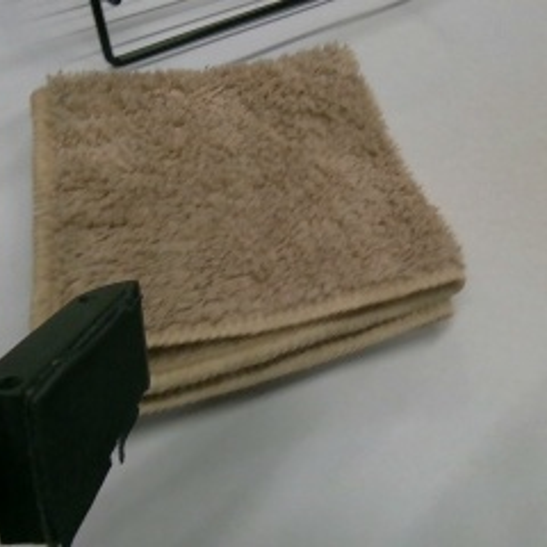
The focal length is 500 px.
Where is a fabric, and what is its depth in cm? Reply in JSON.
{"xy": [229, 192], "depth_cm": 16.7}
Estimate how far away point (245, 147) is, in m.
0.181
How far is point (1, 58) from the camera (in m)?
0.212
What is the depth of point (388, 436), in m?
0.144
